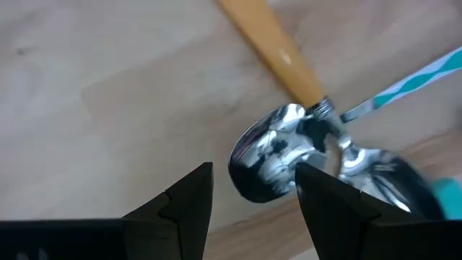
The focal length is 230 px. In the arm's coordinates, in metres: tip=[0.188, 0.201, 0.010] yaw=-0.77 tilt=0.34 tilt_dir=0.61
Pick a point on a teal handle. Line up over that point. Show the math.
Teal handle: pixel (443, 67)
Going straight down, the gripper lands at: (254, 172)
Gap right in the picture ≈ 0.101 m
Gap up in the picture ≈ 0.052 m
Picture right, in the arm's axes = (cos(yaw), sin(yaw)) = (cos(-0.77), sin(-0.77)) = (0.718, -0.696)
Picture up, in the arm's axes = (-sin(yaw), cos(yaw)) = (0.696, 0.718)
Move = gap right * picture right + gap up * picture up = 0.101 * (0.718, -0.696) + 0.052 * (0.696, 0.718) = (0.109, -0.033) m
Goal = tip + move = (0.188, 0.201) + (0.109, -0.033) = (0.297, 0.168) m
Length of the move = sqrt(0.109^2 + (-0.033)^2) = 0.114 m
Lined up already (within 0.02 m)? 0.114 >= 0.02, so no
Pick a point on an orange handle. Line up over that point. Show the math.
Orange handle: pixel (250, 13)
Going straight down, the gripper lands at: (254, 172)
Gap right in the picture ≈ 0.001 m
Gap up in the picture ≈ 0.080 m
Picture right, in the arm's axes = (cos(yaw), sin(yaw)) = (cos(-0.77), sin(-0.77)) = (0.718, -0.696)
Picture up, in the arm's axes = (-sin(yaw), cos(yaw)) = (0.696, 0.718)
Move = gap right * picture right + gap up * picture up = 0.001 * (0.718, -0.696) + 0.080 * (0.696, 0.718) = (0.056, 0.057) m
Goal = tip + move = (0.188, 0.201) + (0.056, 0.057) = (0.244, 0.258) m
Length of the move = sqrt(0.056^2 + 0.057^2) = 0.080 m
Lined up already (within 0.02 m)? 0.080 >= 0.02, so no
